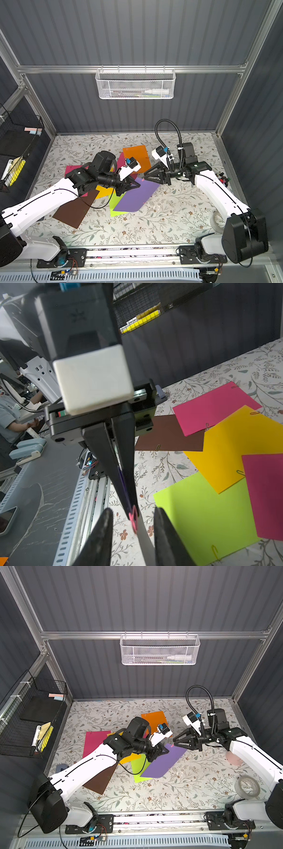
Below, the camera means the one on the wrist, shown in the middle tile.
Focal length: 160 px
1. depth from camera for the spot at pixel (x=168, y=413)
Reply in plain English.
The picture puts the spot at pixel (x=168, y=413) at a depth of 58.4 centimeters.
2. Depth to the spot at pixel (x=53, y=542), please. Reply in plain English.
The range from the camera to the spot at pixel (x=53, y=542) is 40.8 centimeters.
3. Say which is more distant from the camera: the spot at pixel (x=231, y=519) or the spot at pixel (x=15, y=547). Reply in plain English.
Of the spot at pixel (x=231, y=519) and the spot at pixel (x=15, y=547), the one sitting further away is the spot at pixel (x=15, y=547).
